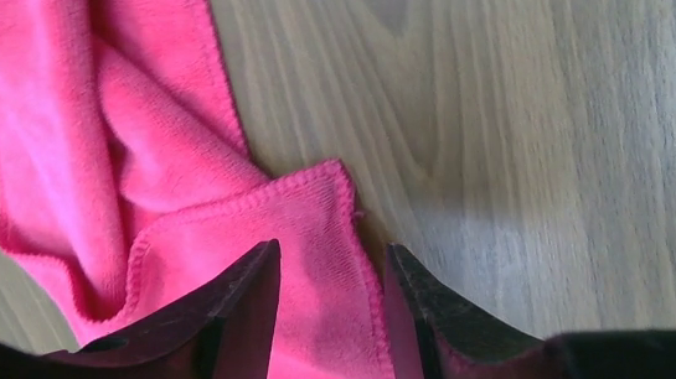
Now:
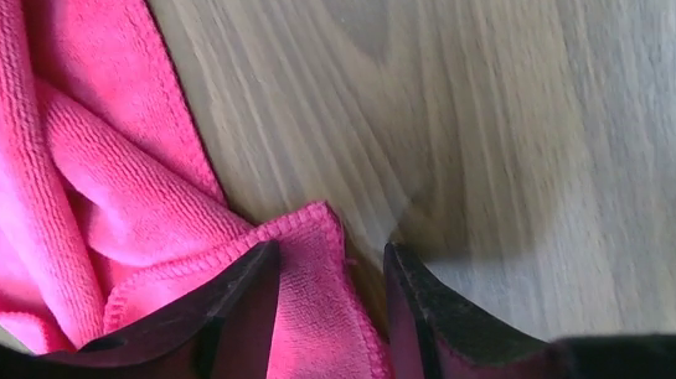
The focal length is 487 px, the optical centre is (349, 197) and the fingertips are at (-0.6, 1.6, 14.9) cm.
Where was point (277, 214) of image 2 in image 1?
[295, 168]
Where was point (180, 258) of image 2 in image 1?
[205, 202]
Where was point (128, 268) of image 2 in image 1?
[155, 213]
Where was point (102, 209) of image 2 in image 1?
[138, 155]
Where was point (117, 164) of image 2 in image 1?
[157, 113]
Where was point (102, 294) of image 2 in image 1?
[126, 240]
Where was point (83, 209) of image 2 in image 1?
[119, 158]
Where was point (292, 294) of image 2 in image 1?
[303, 243]
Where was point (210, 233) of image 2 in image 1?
[233, 181]
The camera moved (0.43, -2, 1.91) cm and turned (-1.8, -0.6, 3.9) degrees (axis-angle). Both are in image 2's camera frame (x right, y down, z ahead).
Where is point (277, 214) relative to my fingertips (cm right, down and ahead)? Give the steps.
Same point in image 1: (295, 168)
Lens distortion: small
With the camera's turn undone = (295, 168) rotated by (1.8, 0.6, -3.9) degrees = (298, 156)
Disparity in y = 156 - 214 = -58 px
Pixels from centre = 156 - 197 = -41 px
Depth = (focal length · move down - pixels from centre · move ahead) / disparity = (487 · (-2) - (-41) · 1.91) / (-58) = (-974 - (-78.31)) / (-58) = -895.69 / (-58) = 15.4 cm
Right of the camera = (x - centre x) · depth / focal length = (277 - 349) · 15.4 / 487 = -2.3 cm
Down from the camera = (y - centre y) · depth / focal length = (214 - 197) · 15.4 / 487 = 0.5 cm
From the fingertips = (right, down, depth) - fingertips = (-2.3, 0.5, 15.4) - (-0.6, 1.6, 14.9) = (-1.7, -1.1, 0.5) cm
Between the fingers? maybe
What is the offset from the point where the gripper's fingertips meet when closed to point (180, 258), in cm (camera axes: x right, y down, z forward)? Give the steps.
Same point in image 1: (205, 202)
Lens distortion: small
With the camera's turn undone = (205, 202) rotated by (1.8, 0.6, -3.9) degrees = (211, 196)
Disparity in y = 196 - 258 = -62 px
Pixels from centre = 196 - 197 = -1 px
Depth = (focal length · move down - pixels from centre · move ahead) / disparity = (487 · (-2) - (-1) · 1.91) / (-62) = (-974 - (-1.91)) / (-62) = -972.09 / (-62) = 15.7 cm
Right of the camera = (x - centre x) · depth / focal length = (180 - 349) · 15.7 / 487 = -5.4 cm
Down from the camera = (y - centre y) · depth / focal length = (258 - 197) · 15.7 / 487 = 2.0 cm
From the fingertips = (right, down, depth) - fingertips = (-5.4, 2.0, 15.7) - (-0.6, 1.6, 14.9) = (-4.8, 0.4, 0.8) cm
Between the fingers? maybe
